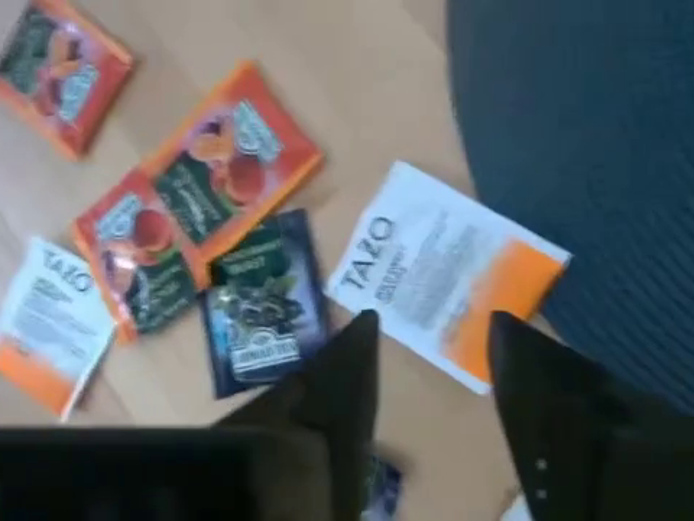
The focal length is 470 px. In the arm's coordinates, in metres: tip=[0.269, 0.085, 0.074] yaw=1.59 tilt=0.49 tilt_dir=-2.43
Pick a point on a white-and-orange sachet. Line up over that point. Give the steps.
White-and-orange sachet: pixel (440, 291)
Spot straight below the gripper: (488, 306)
Offset right in the image ≈ -0.019 m
Offset up in the image ≈ 0.005 m
Image right, in the arm's axes = (cos(yaw), sin(yaw)) = (cos(1.59), sin(1.59)) = (-0.019, 1.000)
Image up, in the arm's axes = (-sin(yaw), cos(yaw)) = (-1.000, -0.019)
Move = offset right · image right + offset up · image up = -0.019 · (-0.019, 1.000) + 0.005 · (-1.000, -0.019) = (-0.005, -0.019) m
Target = tip + move = (0.269, 0.085) + (-0.005, -0.019) = (0.264, 0.066) m
Length of the move = √((-0.005)² + (-0.019)²) = 0.01965 m
Lined up before the move (within 0.02 m)? 0.01965 < 0.02, so yes
